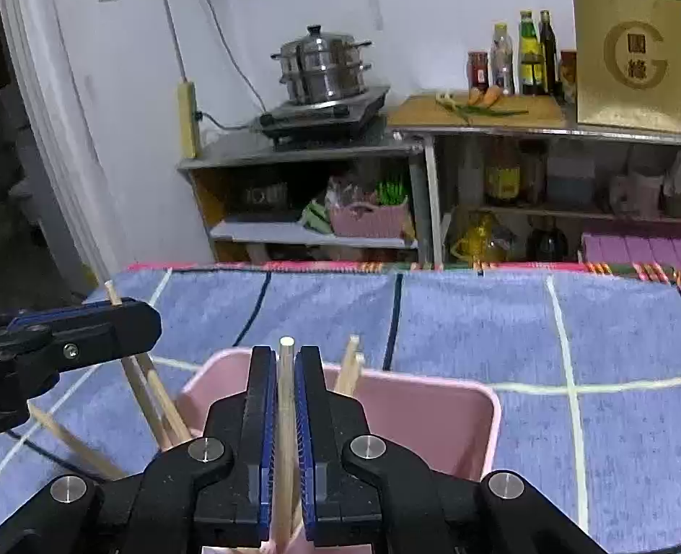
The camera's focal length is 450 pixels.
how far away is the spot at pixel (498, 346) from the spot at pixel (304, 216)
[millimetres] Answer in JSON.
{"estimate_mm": 964}
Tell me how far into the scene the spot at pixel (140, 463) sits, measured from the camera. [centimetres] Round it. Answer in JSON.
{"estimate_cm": 33}
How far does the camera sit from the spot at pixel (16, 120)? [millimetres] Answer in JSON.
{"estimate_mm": 2260}
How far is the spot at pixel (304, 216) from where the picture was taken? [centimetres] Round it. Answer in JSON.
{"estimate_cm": 129}
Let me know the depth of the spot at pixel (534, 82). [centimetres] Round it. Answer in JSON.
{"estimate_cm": 118}
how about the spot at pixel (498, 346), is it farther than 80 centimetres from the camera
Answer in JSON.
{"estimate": false}
